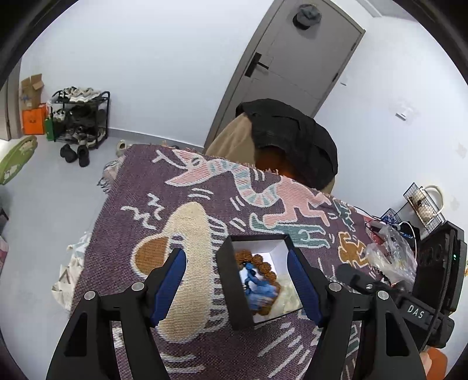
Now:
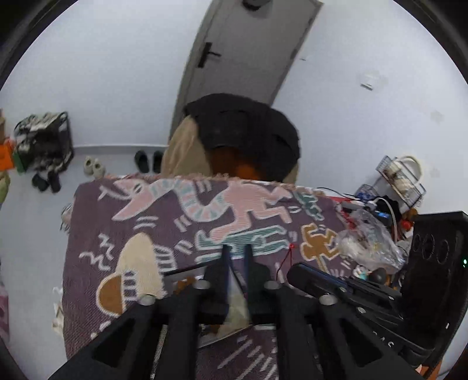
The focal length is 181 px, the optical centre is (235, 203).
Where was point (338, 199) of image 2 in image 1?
[367, 218]
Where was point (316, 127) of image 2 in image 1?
[350, 151]
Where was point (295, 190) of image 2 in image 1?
[333, 200]
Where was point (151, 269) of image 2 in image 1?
[203, 238]
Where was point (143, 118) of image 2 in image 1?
[185, 115]
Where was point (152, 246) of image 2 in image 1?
[206, 216]
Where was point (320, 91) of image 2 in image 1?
[357, 116]
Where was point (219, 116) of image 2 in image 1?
[273, 119]
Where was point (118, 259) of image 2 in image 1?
[166, 221]
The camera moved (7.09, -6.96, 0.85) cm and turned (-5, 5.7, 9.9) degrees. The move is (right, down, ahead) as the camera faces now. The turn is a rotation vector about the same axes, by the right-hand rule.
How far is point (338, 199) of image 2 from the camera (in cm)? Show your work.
Match in image 1: (367, 218)
Lens distortion: too large to triangulate
Depth by eye ≈ 67.0 cm
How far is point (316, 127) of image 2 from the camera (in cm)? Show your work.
Match in image 1: (350, 151)
Lens distortion: too large to triangulate
Depth by eye ≈ 113.2 cm
